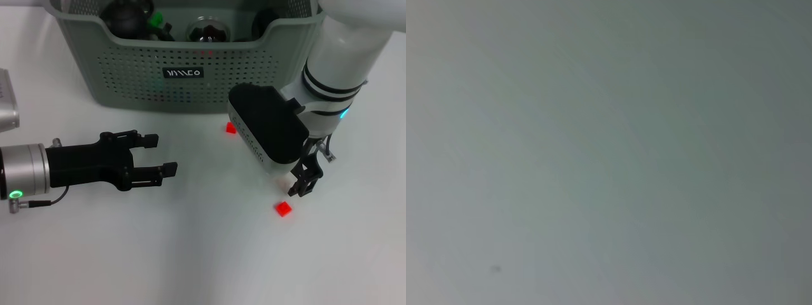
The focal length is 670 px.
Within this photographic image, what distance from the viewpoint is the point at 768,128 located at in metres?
0.19

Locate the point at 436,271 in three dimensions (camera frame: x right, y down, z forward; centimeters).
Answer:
(-4.8, 3.3, 19.0)

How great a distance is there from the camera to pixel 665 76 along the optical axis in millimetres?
192

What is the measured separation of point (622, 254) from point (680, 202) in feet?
0.07

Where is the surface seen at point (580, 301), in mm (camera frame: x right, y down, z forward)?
(-8, 42, 190)

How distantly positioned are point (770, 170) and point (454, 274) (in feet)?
0.31

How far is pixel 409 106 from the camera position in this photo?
0.630 feet

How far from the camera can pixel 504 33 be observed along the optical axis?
0.19 metres

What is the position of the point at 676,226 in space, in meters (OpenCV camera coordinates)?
(0.019, 0.021, 0.191)

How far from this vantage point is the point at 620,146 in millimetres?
192

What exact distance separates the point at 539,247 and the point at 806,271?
76 mm

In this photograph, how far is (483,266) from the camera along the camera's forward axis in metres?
0.19

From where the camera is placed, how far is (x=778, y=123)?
0.628ft

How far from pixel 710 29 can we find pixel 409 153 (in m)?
0.09

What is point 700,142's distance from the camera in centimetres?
19.2

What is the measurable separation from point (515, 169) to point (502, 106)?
18 millimetres

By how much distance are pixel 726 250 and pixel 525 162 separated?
0.06m

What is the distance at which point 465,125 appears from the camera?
0.629 feet
